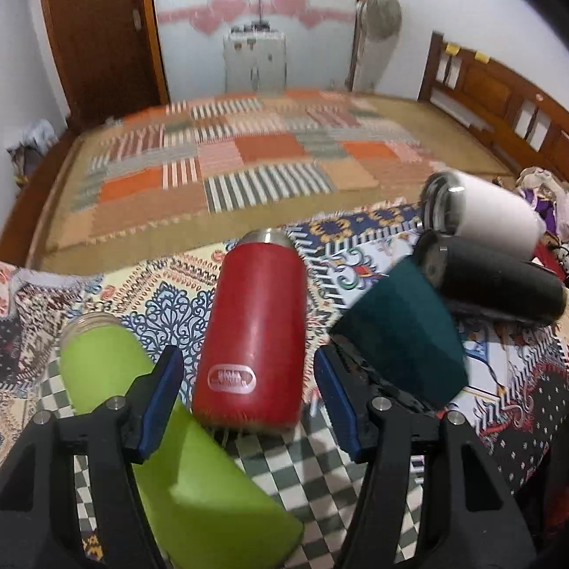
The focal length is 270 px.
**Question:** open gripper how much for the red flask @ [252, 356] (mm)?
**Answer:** 53

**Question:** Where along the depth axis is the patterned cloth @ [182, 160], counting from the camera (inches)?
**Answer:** 26.1

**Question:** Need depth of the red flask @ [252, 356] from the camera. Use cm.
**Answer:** 12.5

